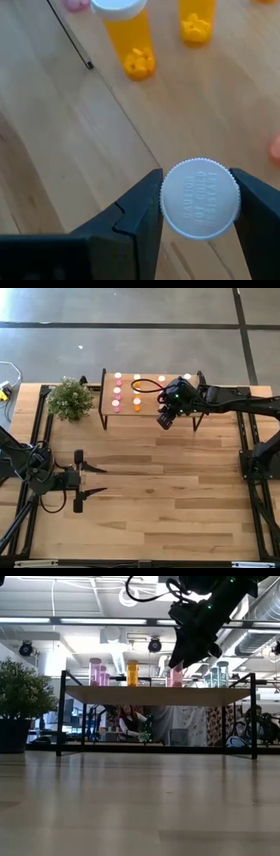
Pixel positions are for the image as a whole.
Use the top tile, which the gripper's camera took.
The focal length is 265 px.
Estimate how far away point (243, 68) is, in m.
0.175
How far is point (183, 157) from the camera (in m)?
0.155
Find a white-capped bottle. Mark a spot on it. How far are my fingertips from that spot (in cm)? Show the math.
Where the fingertips would meet: pixel (201, 179), depth ≈ 10.9 cm
White-capped bottle: pixel (200, 197), depth ≈ 8.5 cm
Ahead = object depth - fingertip depth = 8.5 - 10.9 = -2.4 cm
Right of the fingertips ≈ -0.3 cm
Down from the fingertips ≈ 0.2 cm
Total distance = sqrt(ahead^2 + right^2 + down^2) = sqrt((-2.4)^2 + (-0.3)^2 + 0.2^2) = 2.4 cm
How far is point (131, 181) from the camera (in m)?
0.302
